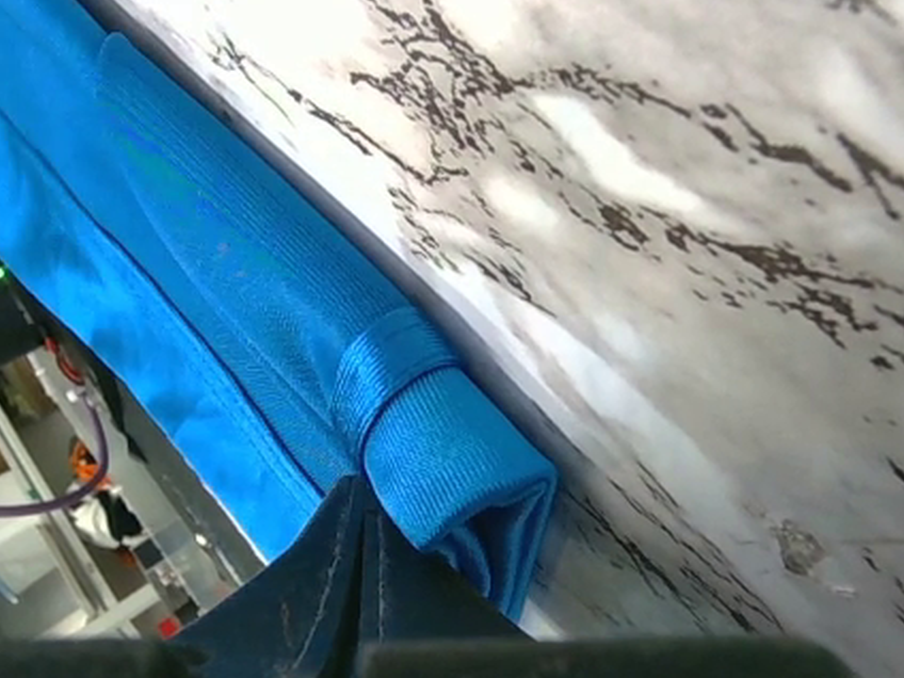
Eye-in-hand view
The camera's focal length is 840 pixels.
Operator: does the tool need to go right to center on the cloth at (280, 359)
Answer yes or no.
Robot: no
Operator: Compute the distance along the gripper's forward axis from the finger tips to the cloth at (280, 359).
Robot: 0.7 centimeters
